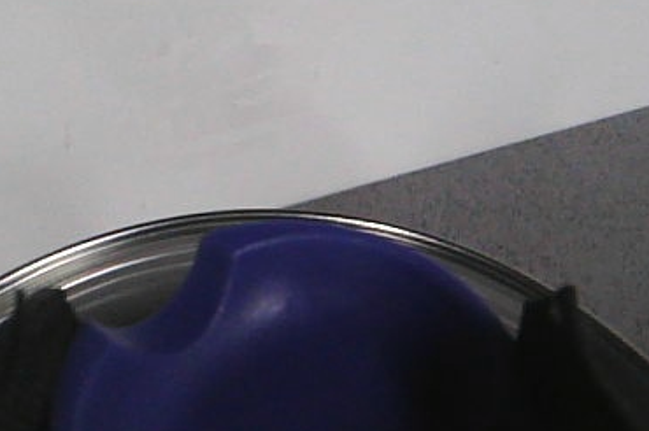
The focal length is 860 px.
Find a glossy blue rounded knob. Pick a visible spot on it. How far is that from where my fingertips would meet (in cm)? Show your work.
Where the fingertips would meet: pixel (297, 356), depth ≈ 11.6 cm
Glossy blue rounded knob: pixel (306, 412), depth ≈ 10.9 cm
Forward = object depth - fingertip depth = 10.9 - 11.6 = -0.7 cm
Right of the fingertips ≈ 0.1 cm
Down from the fingertips ≈ 0.5 cm
Total distance = sqrt(forward^2 + right^2 + down^2) = sqrt((-0.7)^2 + 0.1^2 + 0.5^2) = 0.9 cm
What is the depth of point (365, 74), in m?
0.451
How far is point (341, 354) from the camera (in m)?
0.114
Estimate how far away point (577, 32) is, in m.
0.510
